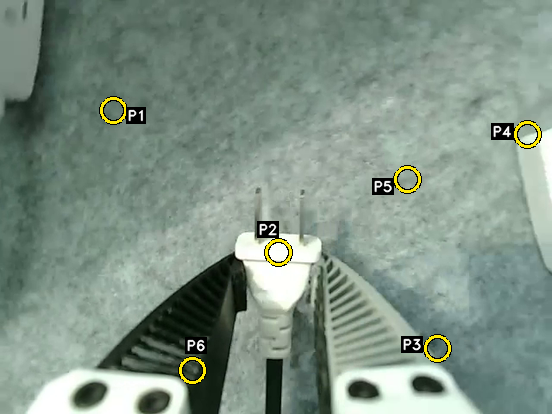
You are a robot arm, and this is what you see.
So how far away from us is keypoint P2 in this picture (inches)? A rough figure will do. 5in
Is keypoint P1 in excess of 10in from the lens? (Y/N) N
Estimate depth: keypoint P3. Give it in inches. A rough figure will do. 5in
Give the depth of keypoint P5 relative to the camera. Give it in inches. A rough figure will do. 5in
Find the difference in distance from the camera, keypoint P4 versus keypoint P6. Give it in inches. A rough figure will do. 2in
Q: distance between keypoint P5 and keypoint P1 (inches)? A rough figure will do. 4in
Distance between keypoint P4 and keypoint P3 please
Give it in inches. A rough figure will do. 3in
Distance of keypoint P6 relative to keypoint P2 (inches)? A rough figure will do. 2in
